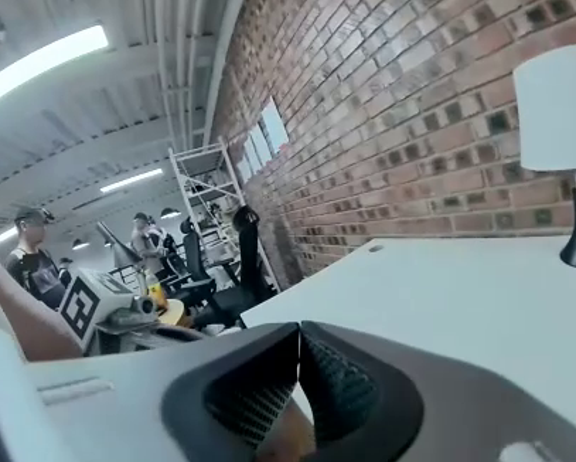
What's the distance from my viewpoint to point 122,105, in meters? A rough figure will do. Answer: Roughly 2.25 meters
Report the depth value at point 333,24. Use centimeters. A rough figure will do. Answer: Roughly 58 centimeters
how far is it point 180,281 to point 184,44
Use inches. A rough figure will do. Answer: Roughly 86 inches
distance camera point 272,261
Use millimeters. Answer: Roughly 2474 millimeters
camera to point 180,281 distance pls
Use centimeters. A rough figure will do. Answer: Roughly 198 centimeters
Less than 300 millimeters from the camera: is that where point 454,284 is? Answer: No
